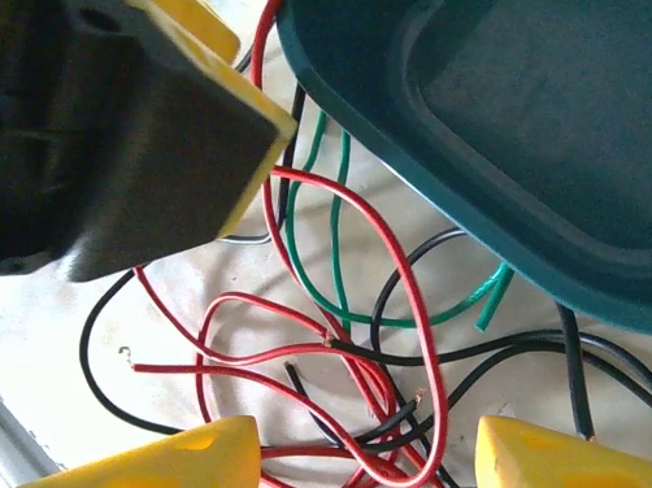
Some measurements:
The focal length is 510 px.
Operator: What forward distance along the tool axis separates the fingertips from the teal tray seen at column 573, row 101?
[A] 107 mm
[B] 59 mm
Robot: A
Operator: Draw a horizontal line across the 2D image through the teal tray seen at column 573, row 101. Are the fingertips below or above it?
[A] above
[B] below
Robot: B
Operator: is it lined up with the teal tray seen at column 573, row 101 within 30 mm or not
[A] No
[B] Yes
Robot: A
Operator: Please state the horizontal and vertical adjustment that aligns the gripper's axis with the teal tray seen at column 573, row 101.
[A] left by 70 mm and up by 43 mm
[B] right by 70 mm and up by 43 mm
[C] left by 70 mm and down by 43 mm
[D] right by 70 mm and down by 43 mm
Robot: B
